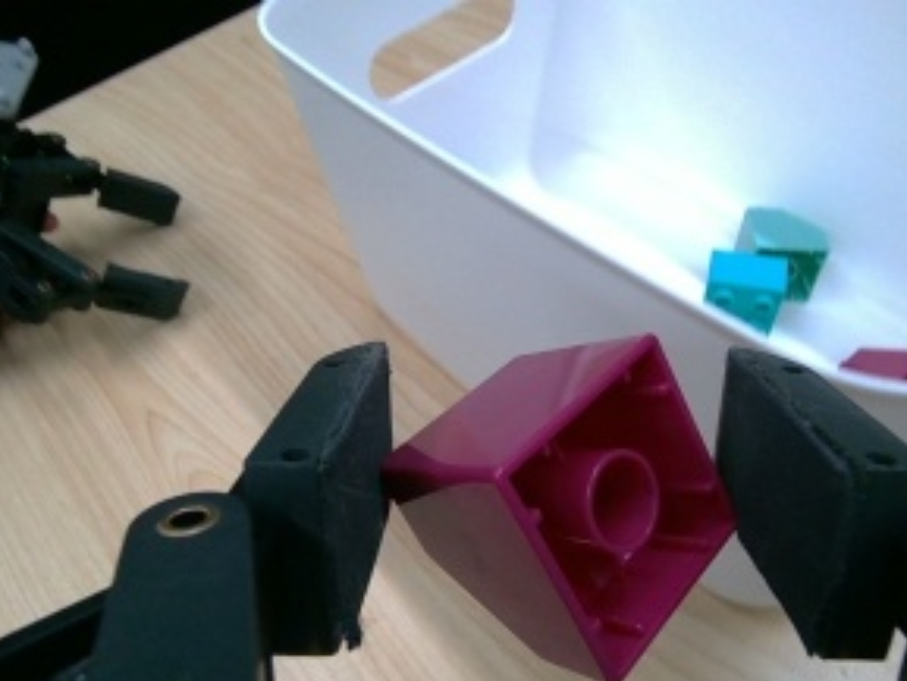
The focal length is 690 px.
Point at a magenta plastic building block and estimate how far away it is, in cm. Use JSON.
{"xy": [896, 365], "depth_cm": 26.0}
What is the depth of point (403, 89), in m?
0.467
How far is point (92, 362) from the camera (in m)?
0.348
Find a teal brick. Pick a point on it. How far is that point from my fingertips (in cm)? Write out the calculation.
Where the fingertips would meet: pixel (554, 416), depth ≈ 11.2 cm
Teal brick: pixel (776, 233), depth ≈ 29.7 cm
Ahead = object depth - fingertip depth = 29.7 - 11.2 = 18.5 cm
Right of the fingertips ≈ 11.2 cm
Down from the fingertips ≈ -6.8 cm
Distance = √(ahead² + right² + down²) = √(18.5² + 11.2² + (-6.8)²) = 22.7 cm
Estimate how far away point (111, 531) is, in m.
0.288
